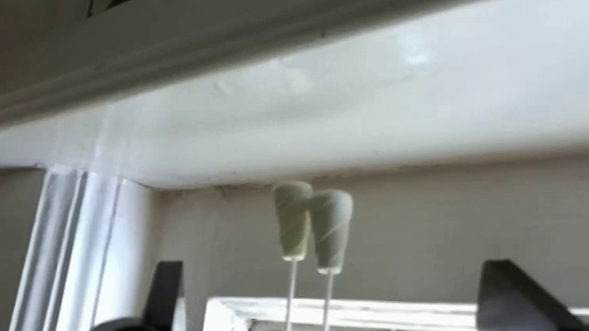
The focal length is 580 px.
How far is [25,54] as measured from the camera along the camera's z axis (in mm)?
290

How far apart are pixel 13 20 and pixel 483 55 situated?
0.235 m

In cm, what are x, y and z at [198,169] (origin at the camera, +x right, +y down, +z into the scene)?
(-3.9, 0.2, 23.5)

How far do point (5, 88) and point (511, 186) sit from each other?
0.234m

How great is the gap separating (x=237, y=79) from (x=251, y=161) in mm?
62

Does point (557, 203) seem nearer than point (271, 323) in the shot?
Yes

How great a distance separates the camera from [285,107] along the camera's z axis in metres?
0.175

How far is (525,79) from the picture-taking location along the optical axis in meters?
0.149

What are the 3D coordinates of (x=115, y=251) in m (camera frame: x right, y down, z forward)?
(-0.079, 0.038, 0.249)

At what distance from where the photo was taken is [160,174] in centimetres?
24.9

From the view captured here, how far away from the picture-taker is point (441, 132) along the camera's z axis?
7.12 inches

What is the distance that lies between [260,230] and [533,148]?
10.6 cm

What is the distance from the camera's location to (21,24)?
282 millimetres

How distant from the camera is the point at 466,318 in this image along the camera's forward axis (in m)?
0.191

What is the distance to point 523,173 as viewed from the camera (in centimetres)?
19.2

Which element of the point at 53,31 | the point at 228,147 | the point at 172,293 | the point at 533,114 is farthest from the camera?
the point at 53,31

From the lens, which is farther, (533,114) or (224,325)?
(224,325)

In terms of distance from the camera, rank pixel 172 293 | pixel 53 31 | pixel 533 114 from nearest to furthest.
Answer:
1. pixel 172 293
2. pixel 533 114
3. pixel 53 31

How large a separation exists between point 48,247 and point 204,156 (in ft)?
0.270

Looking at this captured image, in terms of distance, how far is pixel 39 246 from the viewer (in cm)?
23.7

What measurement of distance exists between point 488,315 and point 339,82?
75mm

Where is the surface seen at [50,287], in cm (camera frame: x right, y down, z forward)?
(-10.2, 5.1, 23.1)

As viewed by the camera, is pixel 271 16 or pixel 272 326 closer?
pixel 271 16
